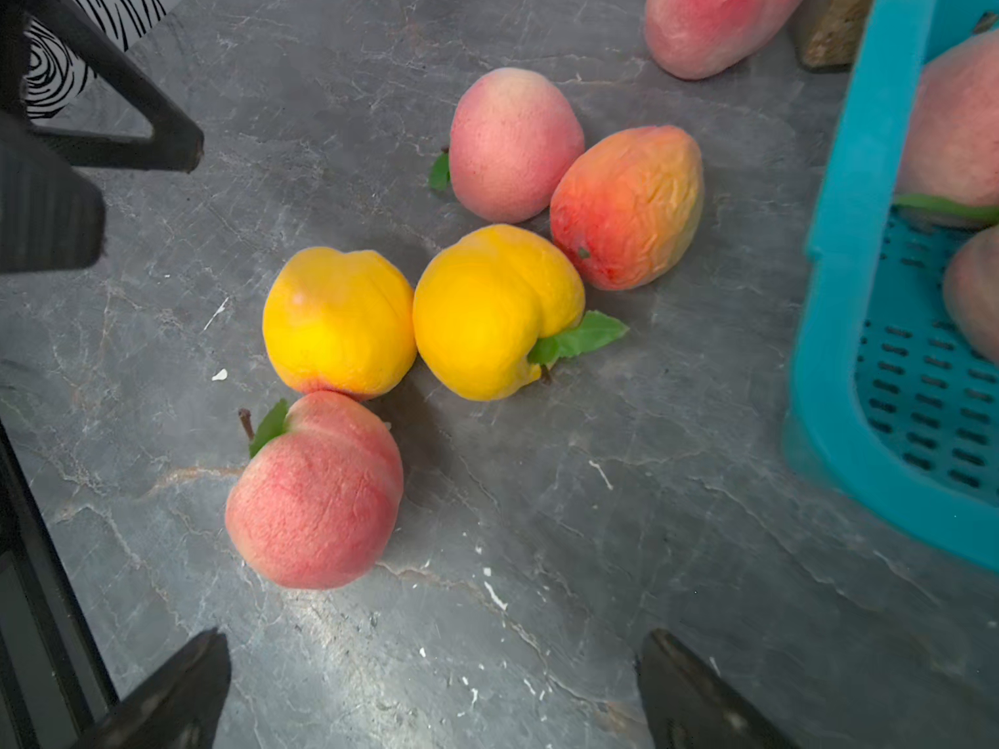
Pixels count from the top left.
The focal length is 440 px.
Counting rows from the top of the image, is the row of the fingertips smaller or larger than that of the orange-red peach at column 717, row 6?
larger
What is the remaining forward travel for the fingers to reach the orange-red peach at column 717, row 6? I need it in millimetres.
~216 mm
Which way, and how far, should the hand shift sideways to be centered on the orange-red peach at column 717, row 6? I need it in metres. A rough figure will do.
0.14 m right
